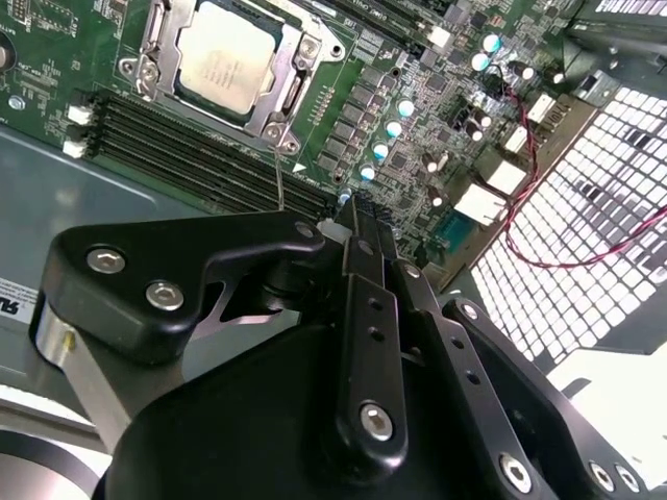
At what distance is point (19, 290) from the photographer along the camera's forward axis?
0.16m

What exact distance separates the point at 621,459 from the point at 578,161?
5.54 inches

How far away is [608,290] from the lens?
141 mm

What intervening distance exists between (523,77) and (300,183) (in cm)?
12.9

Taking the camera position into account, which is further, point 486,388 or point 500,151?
point 500,151

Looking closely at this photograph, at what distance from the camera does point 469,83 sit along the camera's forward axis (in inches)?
8.36

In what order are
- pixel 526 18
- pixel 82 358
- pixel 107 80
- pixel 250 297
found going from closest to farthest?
pixel 82 358, pixel 250 297, pixel 526 18, pixel 107 80

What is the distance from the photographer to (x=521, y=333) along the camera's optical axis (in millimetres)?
173

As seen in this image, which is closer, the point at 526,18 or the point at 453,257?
the point at 526,18

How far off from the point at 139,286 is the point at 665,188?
0.529 ft

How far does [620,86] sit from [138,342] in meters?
0.21

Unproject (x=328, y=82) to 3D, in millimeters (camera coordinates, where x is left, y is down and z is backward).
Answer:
(2, -86, -215)

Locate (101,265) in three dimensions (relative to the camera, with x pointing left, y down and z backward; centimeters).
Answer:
(4.1, 0.3, -7.2)

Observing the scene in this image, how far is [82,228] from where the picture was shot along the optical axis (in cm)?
7.8

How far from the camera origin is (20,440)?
26.3cm

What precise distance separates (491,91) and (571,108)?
3.9cm

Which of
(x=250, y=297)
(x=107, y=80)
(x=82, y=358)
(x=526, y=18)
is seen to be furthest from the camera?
(x=107, y=80)

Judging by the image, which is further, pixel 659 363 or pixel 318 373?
pixel 659 363

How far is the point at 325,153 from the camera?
0.23m

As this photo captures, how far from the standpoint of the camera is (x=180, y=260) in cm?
8.2

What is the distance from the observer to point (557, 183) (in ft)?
0.63

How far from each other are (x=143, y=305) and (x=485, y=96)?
203 millimetres

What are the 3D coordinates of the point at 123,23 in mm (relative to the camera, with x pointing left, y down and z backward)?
(104, -112, -204)
